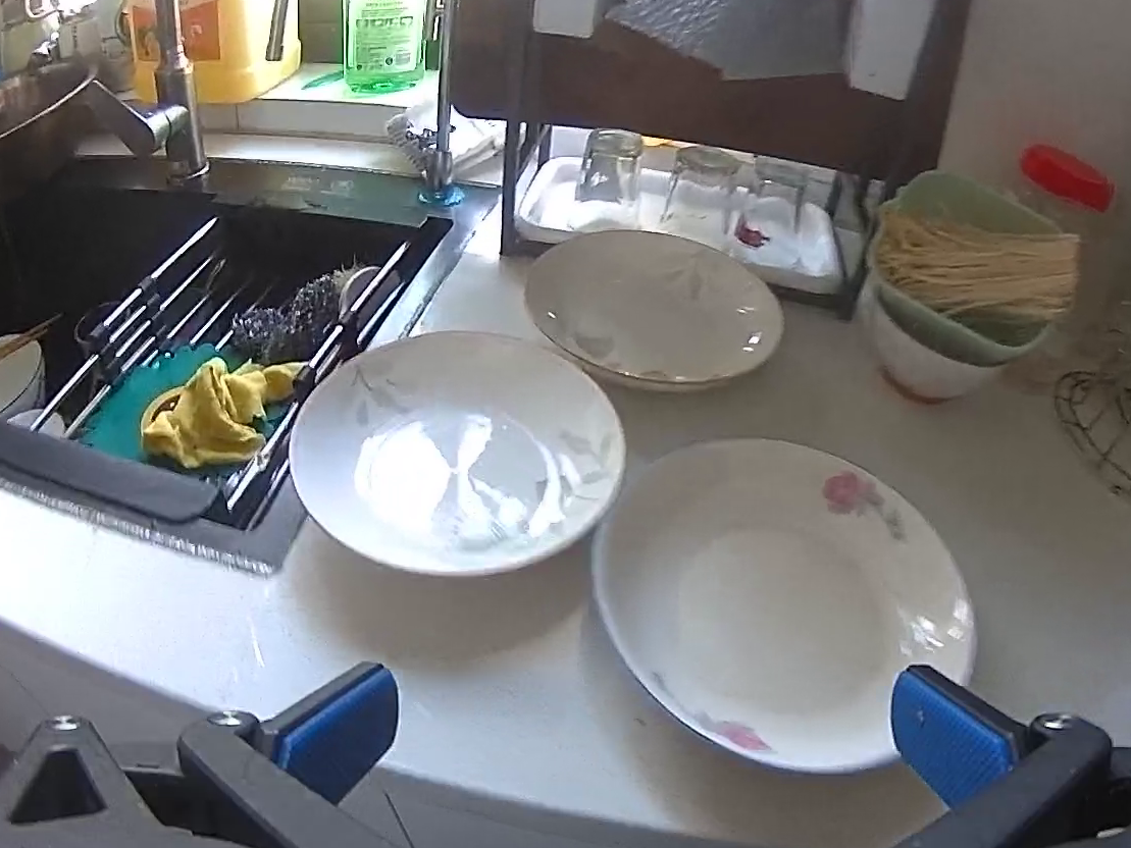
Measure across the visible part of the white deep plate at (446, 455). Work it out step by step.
Actual size ≈ 18.3 cm
Edges: (290, 454), (623, 454)
Size in the image = 623 − 290 = 333 px
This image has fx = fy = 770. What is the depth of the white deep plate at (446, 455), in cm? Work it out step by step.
Depth = focal length × actual size / size in the image = 770 × 18.3 / 333 = 42.3 cm
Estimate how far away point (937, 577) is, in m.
0.403
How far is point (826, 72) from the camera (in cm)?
48.7
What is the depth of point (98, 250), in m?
0.655
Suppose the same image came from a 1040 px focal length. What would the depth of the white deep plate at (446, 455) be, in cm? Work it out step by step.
Depth = focal length × actual size / size in the image = 1040 × 18.3 / 333 = 57.2 cm
